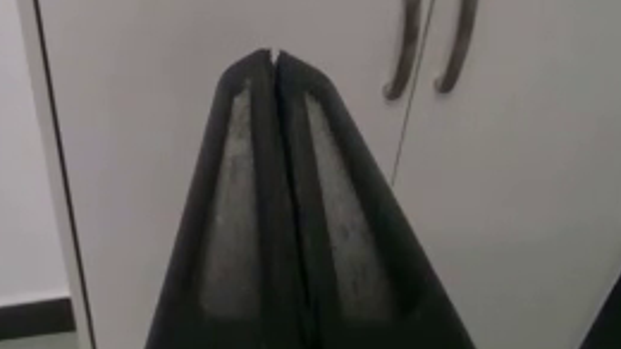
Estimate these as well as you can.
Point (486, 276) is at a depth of 0.679 meters.
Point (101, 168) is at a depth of 0.463 meters.
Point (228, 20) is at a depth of 0.417 meters.
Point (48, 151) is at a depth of 0.433 meters.
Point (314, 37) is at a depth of 0.444 meters.
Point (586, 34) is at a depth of 0.508 meters.
